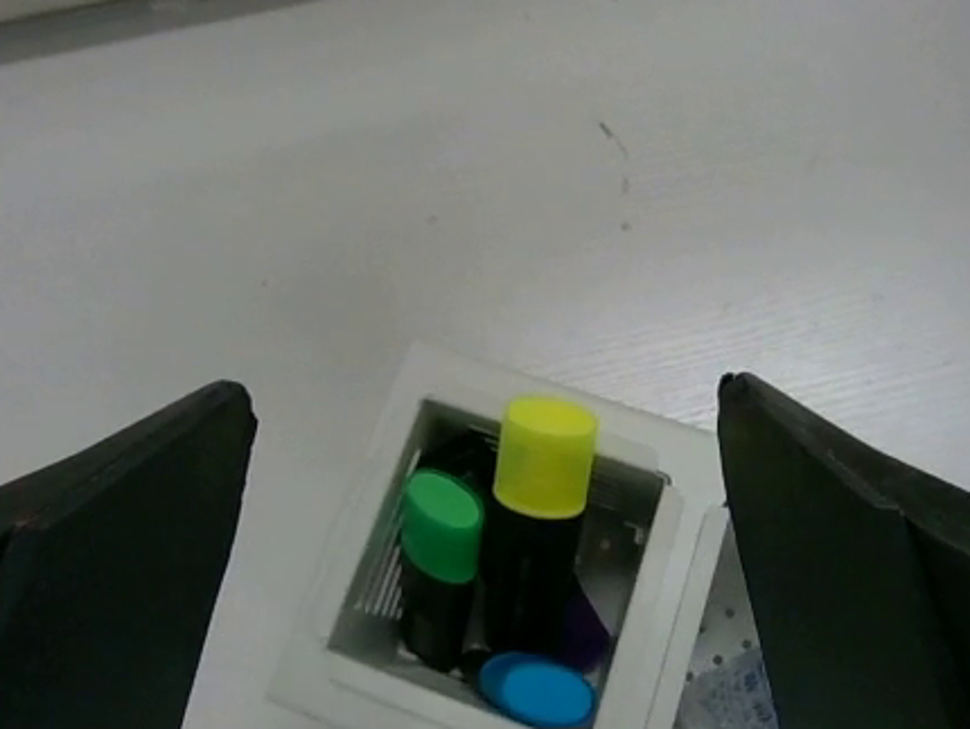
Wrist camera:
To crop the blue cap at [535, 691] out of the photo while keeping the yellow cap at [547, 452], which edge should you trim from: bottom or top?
bottom

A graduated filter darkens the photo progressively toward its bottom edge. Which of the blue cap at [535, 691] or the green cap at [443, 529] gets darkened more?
the blue cap

